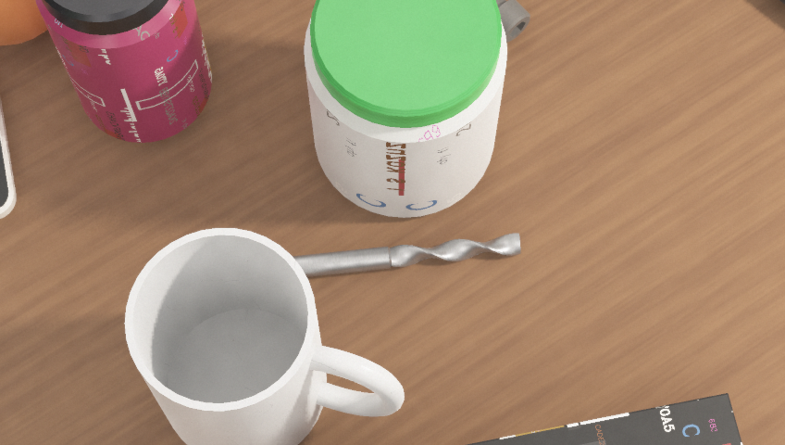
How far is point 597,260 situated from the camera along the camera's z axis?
2.298 ft

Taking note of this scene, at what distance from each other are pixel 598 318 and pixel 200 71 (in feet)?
0.69

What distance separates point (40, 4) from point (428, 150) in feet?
0.56

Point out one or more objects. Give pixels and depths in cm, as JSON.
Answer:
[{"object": "mug", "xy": [240, 343], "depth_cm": 68.3}]

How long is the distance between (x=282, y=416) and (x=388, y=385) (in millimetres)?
46

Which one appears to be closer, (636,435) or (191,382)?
(636,435)

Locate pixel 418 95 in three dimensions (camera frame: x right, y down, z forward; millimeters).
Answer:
(10, -50, 606)

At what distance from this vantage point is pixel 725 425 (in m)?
0.63

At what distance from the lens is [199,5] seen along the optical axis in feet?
2.45

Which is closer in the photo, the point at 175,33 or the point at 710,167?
the point at 175,33

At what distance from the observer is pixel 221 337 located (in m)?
0.68

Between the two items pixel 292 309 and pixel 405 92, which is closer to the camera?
pixel 405 92

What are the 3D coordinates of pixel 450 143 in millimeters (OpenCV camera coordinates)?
(24, -33, 633)

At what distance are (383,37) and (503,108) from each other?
0.13 meters

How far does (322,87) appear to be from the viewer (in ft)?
2.06

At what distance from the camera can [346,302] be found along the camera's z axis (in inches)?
27.30

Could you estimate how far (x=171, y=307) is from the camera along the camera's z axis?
2.106 feet

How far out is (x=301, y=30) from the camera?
742 mm
